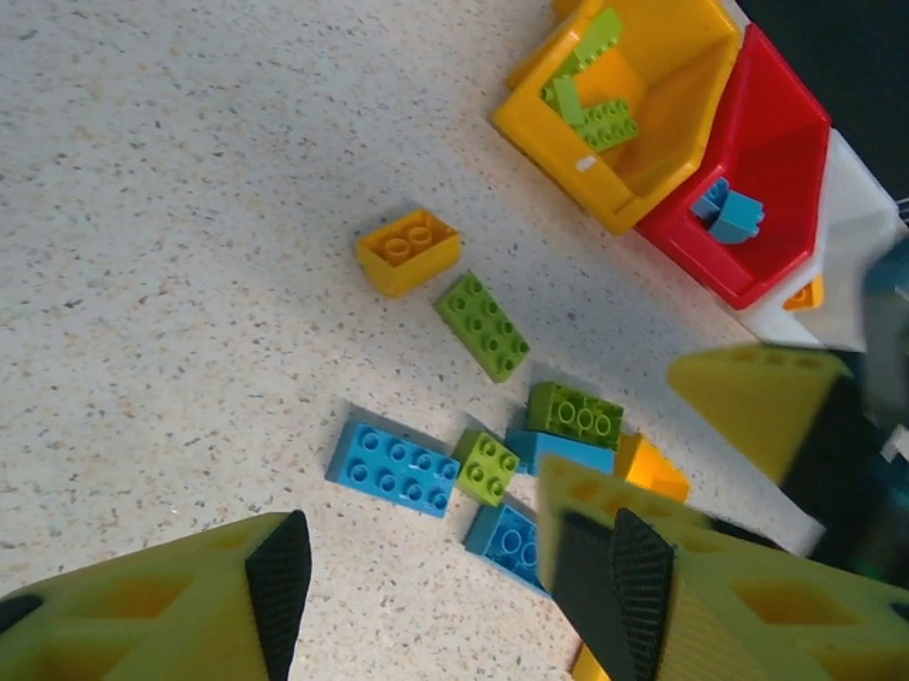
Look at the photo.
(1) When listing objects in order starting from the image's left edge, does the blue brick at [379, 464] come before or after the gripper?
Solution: before
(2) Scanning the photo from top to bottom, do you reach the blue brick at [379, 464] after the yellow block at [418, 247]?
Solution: yes
